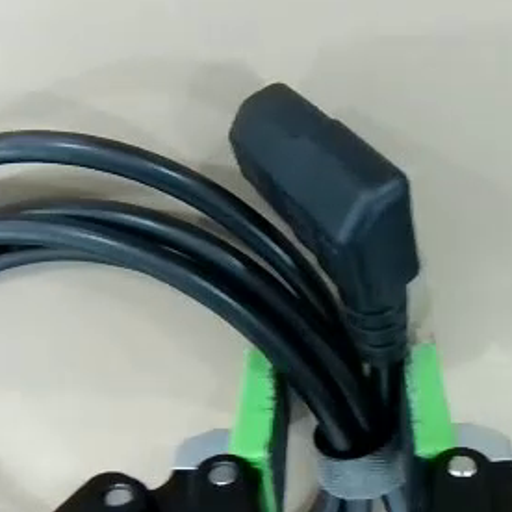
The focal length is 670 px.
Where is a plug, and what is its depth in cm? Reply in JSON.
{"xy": [332, 186], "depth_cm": 10.9}
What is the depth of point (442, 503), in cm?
9.2
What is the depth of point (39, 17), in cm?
13.1
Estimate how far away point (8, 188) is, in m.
0.140
